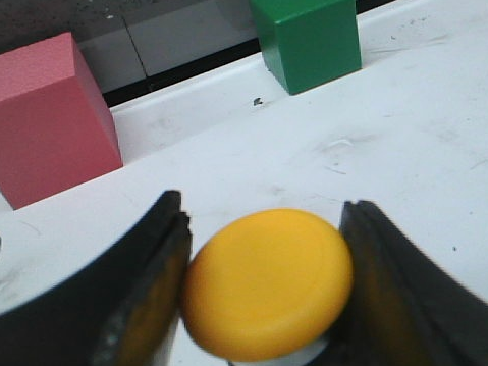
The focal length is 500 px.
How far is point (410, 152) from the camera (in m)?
0.236
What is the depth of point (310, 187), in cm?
23.1
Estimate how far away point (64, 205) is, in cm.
25.7
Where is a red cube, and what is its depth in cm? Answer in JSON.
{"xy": [30, 111], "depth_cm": 24.0}
